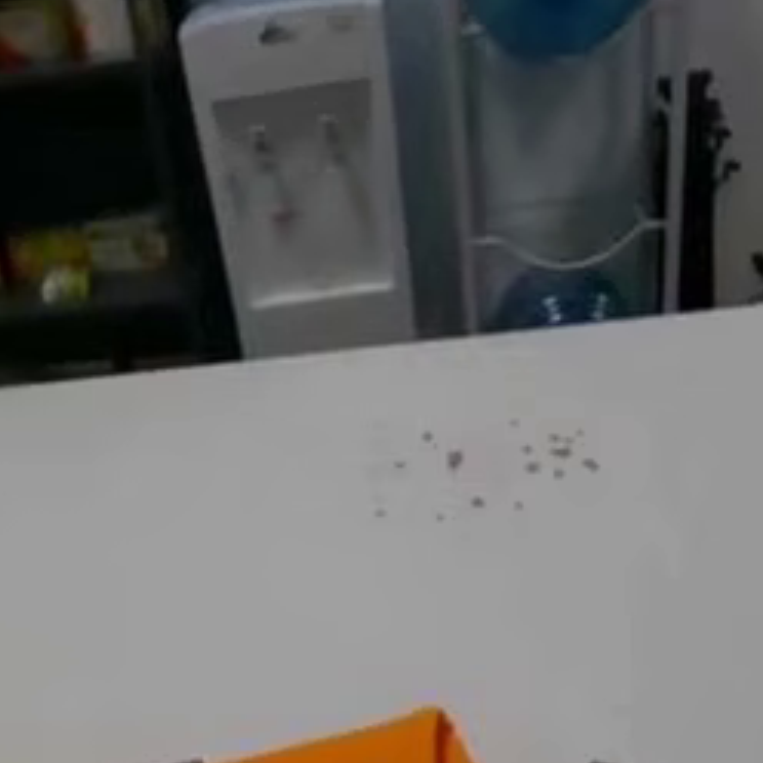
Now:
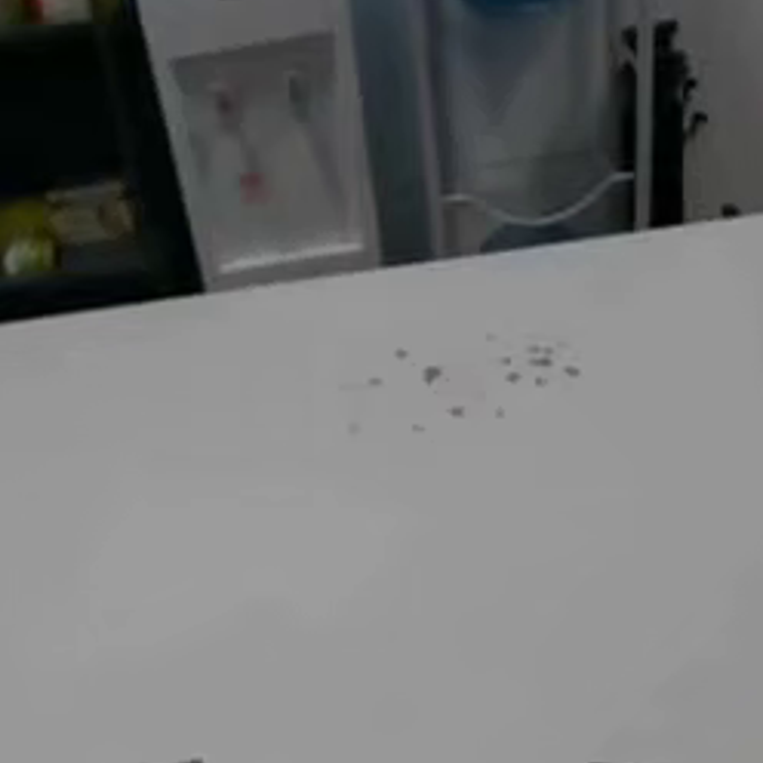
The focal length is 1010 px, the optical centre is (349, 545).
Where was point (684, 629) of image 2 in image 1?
[687, 744]
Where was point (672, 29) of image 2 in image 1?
[706, 78]
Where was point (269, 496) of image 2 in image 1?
[293, 582]
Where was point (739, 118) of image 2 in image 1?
out of view
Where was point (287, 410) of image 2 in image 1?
[313, 491]
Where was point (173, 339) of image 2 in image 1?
[206, 409]
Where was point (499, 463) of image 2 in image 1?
[516, 558]
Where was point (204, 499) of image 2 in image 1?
[231, 582]
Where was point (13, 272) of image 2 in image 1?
[49, 300]
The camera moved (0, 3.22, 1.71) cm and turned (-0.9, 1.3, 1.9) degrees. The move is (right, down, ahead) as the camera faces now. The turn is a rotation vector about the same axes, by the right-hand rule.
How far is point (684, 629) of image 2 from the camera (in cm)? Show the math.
Match in image 1: (687, 744)
Lens distortion: small
Corrected for the turn = (687, 744) rotated by (0.9, -1.3, -1.9) degrees = (667, 715)
Shift in y = 715 − 629 = 86 px
Pixels from centre = 715 − 545 = 170 px
Depth = (focal length × move down − pixels from centre × move ahead) / shift = (1010 × 3.22 − 170 × 1.71) / 86 = (3252.2 − 290.7) / 86 = 2961.5 / 86 = 34.4 cm
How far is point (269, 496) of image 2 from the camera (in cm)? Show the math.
Match in image 1: (293, 582)
Lens distortion: small
Corrected for the turn = (293, 582) rotated by (0.9, -1.3, -1.9) degrees = (271, 568)
Shift in y = 568 − 496 = 72 px
Pixels from centre = 568 − 545 = 23 px
Depth = (focal length × move down − pixels from centre × move ahead) / shift = (1010 × 3.22 − 23 × 1.71) / 72 = (3252.2 − 39.33) / 72 = 3212.87 / 72 = 44.6 cm
